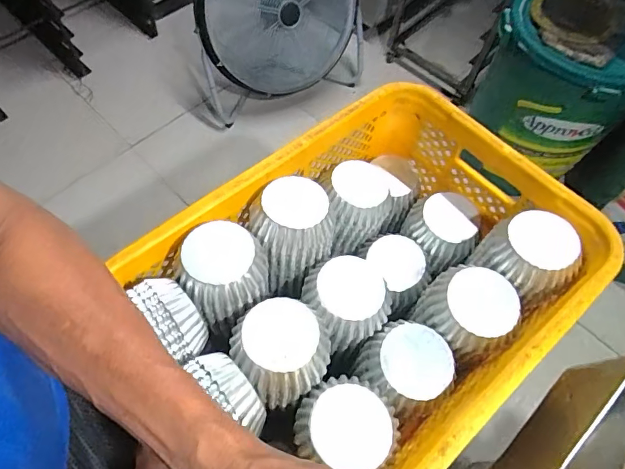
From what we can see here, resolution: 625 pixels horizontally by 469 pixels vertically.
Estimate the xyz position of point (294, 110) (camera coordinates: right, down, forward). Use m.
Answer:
(-0.070, -0.472, 1.656)

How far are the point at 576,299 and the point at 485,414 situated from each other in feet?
0.565

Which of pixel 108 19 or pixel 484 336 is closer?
pixel 484 336

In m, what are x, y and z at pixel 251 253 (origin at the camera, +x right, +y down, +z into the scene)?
(-0.065, 0.020, 0.459)

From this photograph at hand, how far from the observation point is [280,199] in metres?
0.499

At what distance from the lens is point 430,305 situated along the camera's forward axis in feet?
1.710

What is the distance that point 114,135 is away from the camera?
5.250 ft

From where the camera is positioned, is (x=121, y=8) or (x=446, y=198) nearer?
(x=446, y=198)

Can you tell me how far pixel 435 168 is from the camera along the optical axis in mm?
682

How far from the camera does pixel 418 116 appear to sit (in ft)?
2.091

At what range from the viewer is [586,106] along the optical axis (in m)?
1.336

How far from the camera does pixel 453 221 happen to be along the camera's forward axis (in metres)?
0.623

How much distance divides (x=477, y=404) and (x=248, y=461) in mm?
265

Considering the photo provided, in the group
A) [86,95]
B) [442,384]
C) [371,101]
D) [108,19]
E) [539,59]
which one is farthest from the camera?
[108,19]

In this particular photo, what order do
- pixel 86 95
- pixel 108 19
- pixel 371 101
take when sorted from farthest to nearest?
1. pixel 108 19
2. pixel 86 95
3. pixel 371 101

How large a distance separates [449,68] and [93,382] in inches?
83.67

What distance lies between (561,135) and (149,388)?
1.507 m

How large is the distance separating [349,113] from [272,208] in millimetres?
182

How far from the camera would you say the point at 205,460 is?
0.233 m

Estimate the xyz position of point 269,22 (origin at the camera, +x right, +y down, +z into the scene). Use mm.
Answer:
(-147, -719, 1474)

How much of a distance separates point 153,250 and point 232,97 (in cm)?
129.3

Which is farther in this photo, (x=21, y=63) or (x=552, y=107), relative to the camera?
(x=21, y=63)

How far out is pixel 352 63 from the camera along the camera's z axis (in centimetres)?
201.8
